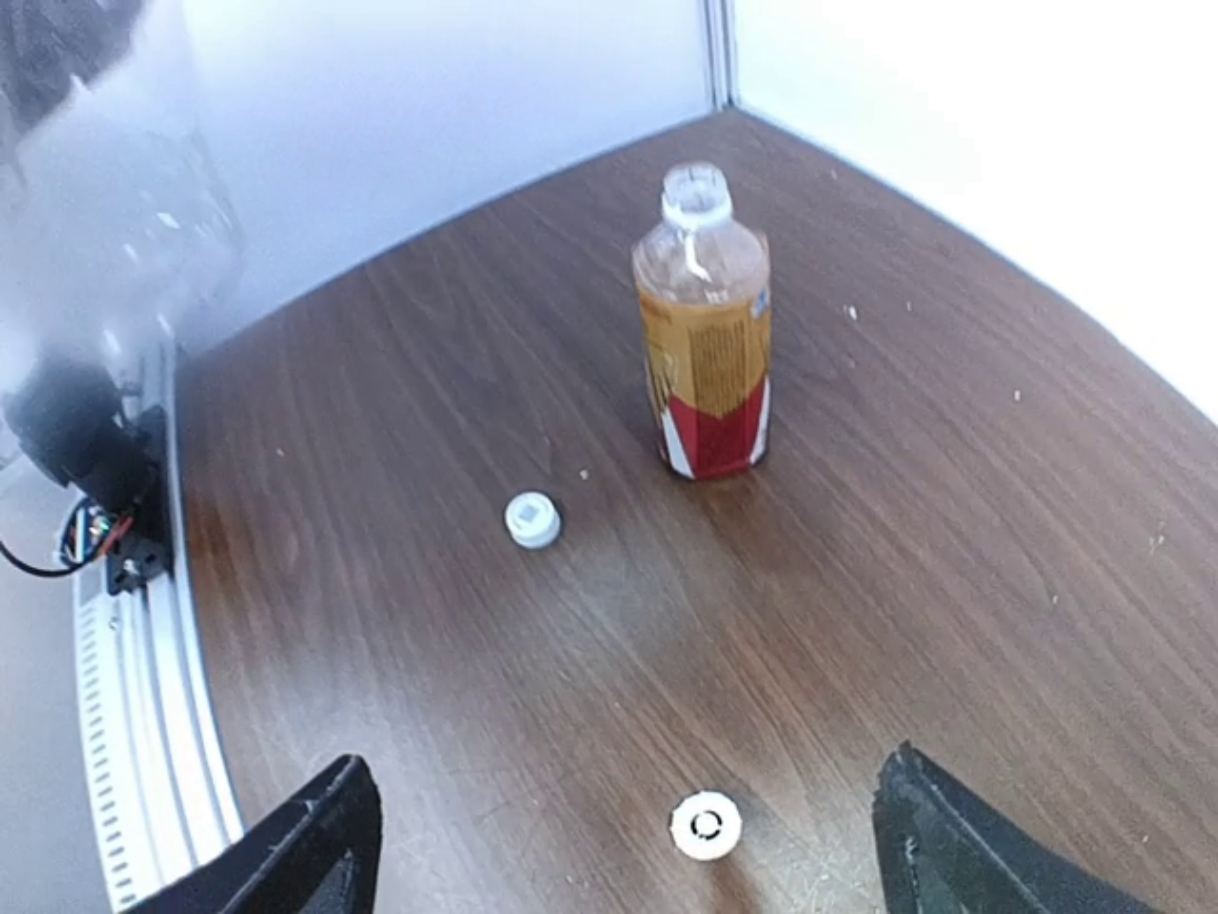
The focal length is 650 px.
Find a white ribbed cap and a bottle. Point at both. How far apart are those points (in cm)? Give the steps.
White ribbed cap: at (695, 200), depth ≈ 26.6 cm
Bottle: at (699, 265), depth ≈ 27.7 cm
Offset in the image plane ≈ 2.7 cm
Depth offset = 27.7 − 26.6 = 1.1 cm
Total distance = √(offset in the image plane² + depth offset²) = √(2.7² + 1.1²) = 2.9 cm
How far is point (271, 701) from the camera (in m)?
0.332
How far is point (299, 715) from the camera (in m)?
0.326
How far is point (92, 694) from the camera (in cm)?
34.0
